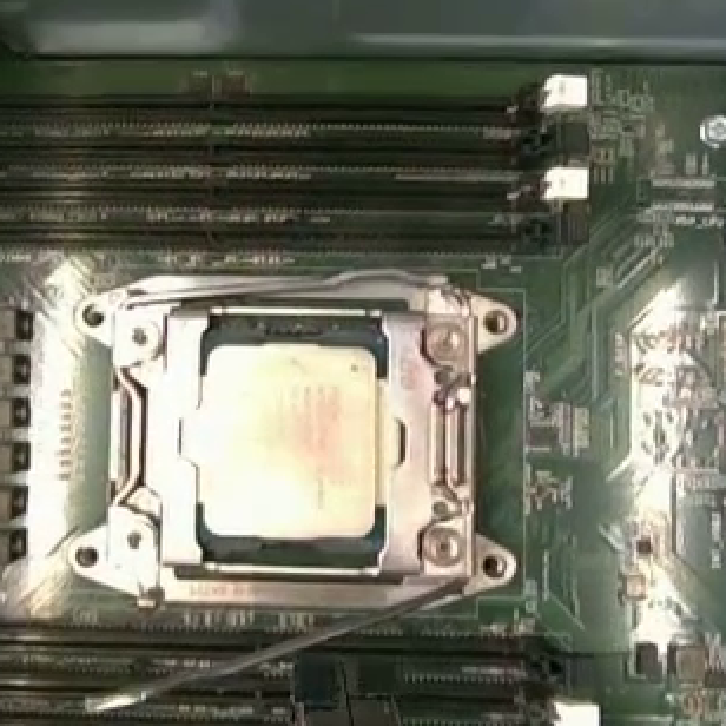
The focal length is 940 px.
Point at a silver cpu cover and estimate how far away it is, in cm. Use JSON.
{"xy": [298, 418], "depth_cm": 20.9}
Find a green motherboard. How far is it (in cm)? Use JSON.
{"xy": [696, 458], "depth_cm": 21.5}
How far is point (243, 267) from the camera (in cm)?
22.0
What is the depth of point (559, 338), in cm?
21.7
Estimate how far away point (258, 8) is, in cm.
20.0
